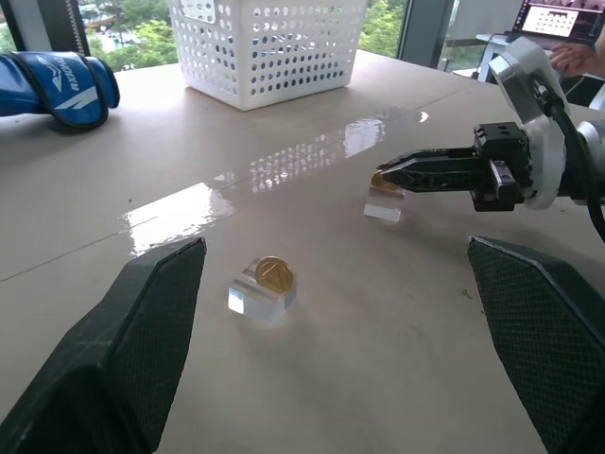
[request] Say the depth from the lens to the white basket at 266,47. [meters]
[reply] about 0.454 m
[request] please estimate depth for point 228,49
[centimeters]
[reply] about 43.8 cm
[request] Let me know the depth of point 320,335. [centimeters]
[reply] about 20.2 cm
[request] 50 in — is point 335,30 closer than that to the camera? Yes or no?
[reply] yes
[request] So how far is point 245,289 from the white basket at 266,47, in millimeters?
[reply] about 358 mm
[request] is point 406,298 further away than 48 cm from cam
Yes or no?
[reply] no
